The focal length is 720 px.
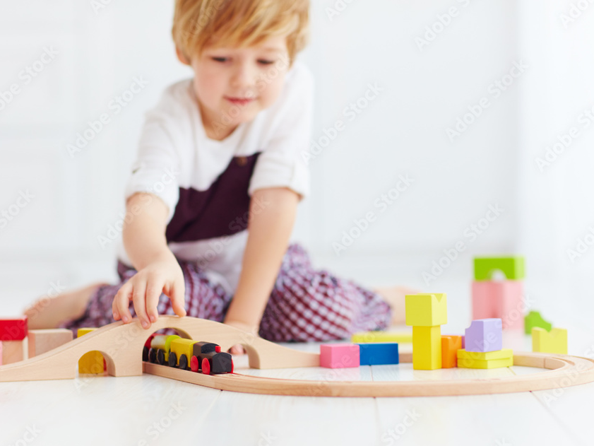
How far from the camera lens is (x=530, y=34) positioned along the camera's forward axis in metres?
2.40

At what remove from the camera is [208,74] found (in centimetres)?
113

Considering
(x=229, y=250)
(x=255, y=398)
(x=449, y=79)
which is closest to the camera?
(x=255, y=398)

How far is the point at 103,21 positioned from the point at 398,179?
1.34 metres

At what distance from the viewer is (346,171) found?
284 cm

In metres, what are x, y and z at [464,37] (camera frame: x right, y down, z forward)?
(0.64, -0.71, 2.79)

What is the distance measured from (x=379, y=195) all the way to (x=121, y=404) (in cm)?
224

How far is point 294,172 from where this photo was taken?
1.19 m

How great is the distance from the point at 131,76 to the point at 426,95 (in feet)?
3.87

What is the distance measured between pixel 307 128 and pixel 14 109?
1945mm

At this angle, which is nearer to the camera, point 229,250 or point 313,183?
point 229,250

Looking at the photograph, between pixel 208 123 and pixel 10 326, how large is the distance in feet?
1.71

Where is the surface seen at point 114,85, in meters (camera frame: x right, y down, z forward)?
(-0.74, -0.55, 2.91)

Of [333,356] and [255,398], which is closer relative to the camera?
[255,398]

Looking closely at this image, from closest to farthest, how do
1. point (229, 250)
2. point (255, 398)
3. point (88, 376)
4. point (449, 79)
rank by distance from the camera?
point (255, 398) → point (88, 376) → point (229, 250) → point (449, 79)

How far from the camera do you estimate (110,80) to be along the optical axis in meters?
2.91

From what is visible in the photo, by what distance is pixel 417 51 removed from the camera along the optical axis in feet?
9.24

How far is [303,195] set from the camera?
121 cm

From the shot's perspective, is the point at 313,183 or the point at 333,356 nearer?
the point at 333,356

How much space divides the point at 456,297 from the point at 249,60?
3.35 feet

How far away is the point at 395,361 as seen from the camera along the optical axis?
884 millimetres

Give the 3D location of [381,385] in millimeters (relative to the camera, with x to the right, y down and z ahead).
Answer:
(76, 147, 654)

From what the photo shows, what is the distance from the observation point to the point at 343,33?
2849mm
